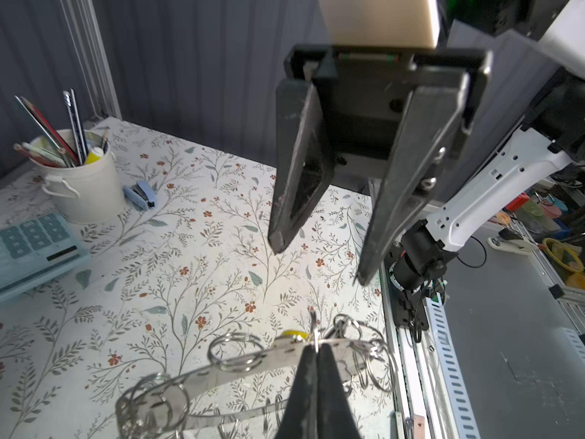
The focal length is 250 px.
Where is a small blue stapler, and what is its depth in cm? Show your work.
Location: (139, 192)
Opposite edges: (136, 183), (145, 209)
Apparent size = √((145 − 136)² + (209 − 183)²) = 28 px
Real size ≈ 5.5 cm
Depth = focal length × real size ÷ apparent size = 250 × 5.5 ÷ 28 = 49.1 cm
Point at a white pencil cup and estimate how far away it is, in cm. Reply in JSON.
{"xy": [85, 191], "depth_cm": 38.8}
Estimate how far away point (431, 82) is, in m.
0.108
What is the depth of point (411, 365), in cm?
43.4
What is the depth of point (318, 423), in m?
0.064
